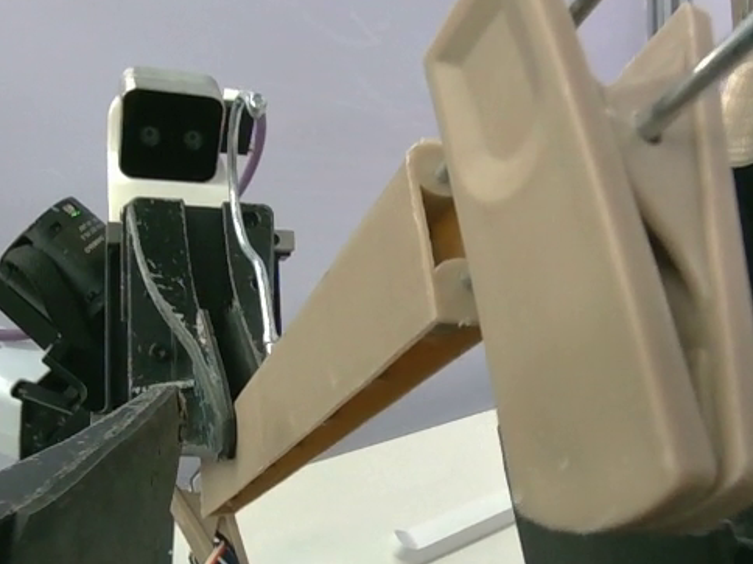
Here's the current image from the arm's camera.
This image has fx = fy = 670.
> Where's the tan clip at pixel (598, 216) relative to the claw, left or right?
right
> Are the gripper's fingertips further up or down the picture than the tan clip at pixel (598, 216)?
down
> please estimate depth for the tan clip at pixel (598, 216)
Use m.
0.056
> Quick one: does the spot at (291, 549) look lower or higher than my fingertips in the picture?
lower
